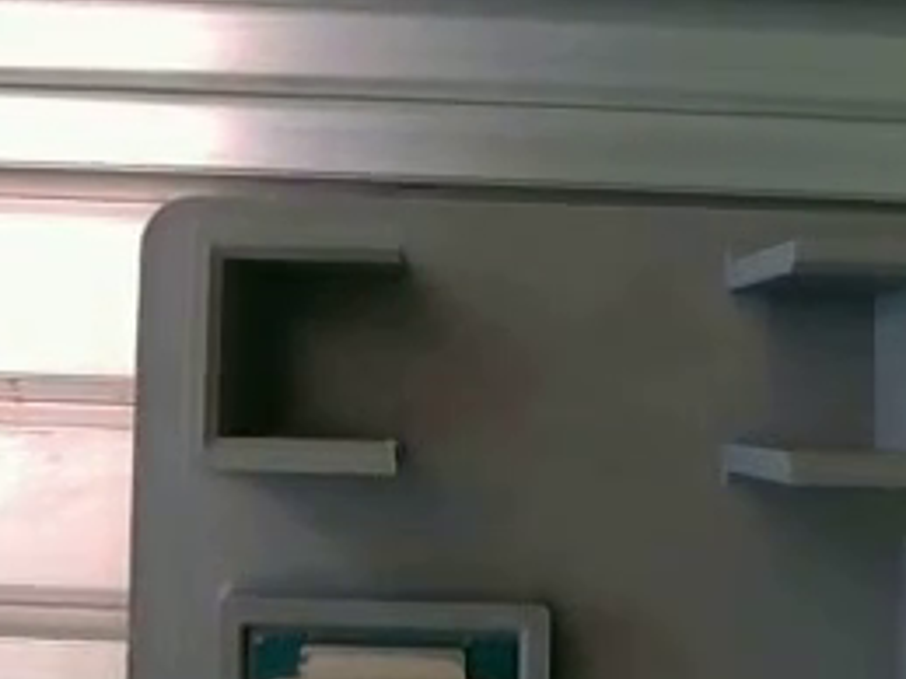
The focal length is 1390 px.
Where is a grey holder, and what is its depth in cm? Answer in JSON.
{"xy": [879, 327], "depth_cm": 25.2}
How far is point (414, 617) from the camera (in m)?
0.241
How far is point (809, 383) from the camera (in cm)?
25.5
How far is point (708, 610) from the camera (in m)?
0.253
